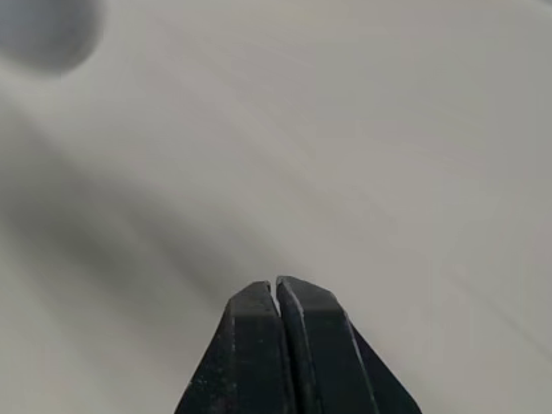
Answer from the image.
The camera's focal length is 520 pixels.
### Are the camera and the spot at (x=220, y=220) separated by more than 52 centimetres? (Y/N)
N.

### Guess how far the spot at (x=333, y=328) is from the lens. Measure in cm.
Around 7.3 centimetres.

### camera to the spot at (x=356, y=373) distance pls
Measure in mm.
About 67 millimetres.

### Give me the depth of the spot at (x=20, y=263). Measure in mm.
It's roughly 237 millimetres from the lens.

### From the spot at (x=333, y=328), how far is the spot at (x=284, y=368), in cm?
1.0 centimetres or so.

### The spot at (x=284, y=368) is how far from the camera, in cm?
Maybe 6.8 centimetres.

